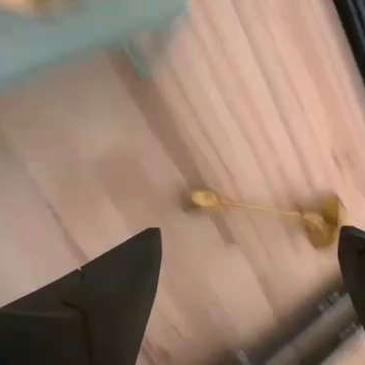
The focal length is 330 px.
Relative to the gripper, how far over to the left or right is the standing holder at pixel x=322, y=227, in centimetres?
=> right: 11.1
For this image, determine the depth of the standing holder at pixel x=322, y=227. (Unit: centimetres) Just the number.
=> 39.4
